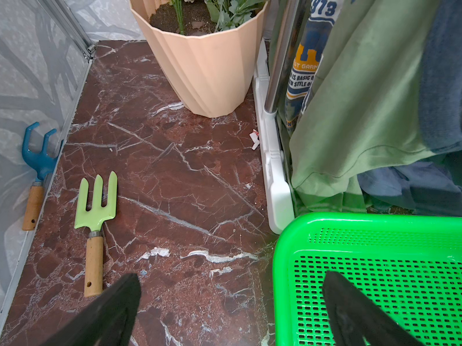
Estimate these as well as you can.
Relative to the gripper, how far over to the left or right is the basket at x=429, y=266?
31.7 cm to the right.
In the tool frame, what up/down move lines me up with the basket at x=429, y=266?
17.6 cm down.
